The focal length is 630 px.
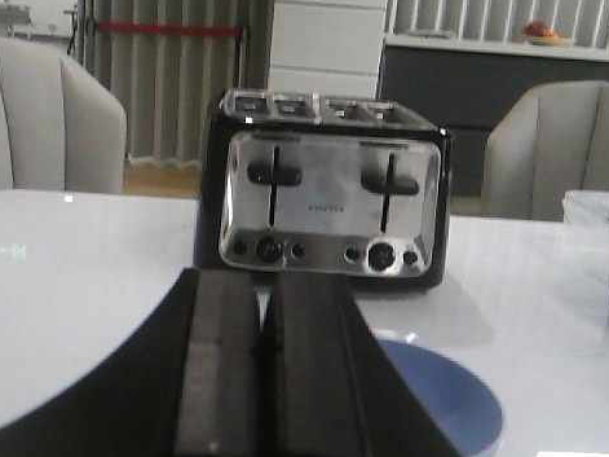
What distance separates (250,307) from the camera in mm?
106

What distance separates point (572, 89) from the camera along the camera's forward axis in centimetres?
171.7

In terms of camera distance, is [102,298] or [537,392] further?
[102,298]

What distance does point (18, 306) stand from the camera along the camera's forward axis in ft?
1.89

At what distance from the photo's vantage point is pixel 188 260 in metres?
0.72

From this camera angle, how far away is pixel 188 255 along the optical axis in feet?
2.39

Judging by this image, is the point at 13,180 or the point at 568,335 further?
the point at 13,180

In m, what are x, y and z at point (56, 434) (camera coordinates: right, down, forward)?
(-0.027, 0.022, 0.069)

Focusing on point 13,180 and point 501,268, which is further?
point 13,180

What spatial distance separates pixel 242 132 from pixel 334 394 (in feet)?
1.77

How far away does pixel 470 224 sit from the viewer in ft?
3.08

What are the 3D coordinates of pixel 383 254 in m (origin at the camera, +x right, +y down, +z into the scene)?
(0.080, 0.026, 0.657)

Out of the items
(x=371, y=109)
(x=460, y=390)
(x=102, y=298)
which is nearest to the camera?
(x=460, y=390)

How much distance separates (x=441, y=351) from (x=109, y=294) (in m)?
0.32

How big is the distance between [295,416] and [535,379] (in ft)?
1.71

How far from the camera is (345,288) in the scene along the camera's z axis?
11.4cm

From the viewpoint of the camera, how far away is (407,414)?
8.2 cm

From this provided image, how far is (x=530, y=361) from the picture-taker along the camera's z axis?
58.1 centimetres

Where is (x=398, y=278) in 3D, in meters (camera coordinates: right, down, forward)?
(0.096, 0.051, 0.661)

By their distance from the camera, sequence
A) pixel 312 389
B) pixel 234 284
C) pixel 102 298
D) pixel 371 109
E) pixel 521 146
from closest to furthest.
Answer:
pixel 312 389 < pixel 234 284 < pixel 102 298 < pixel 371 109 < pixel 521 146

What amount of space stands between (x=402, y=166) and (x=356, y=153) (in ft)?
0.16

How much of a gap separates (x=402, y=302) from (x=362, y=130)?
0.18 meters

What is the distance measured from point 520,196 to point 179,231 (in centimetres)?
119.4
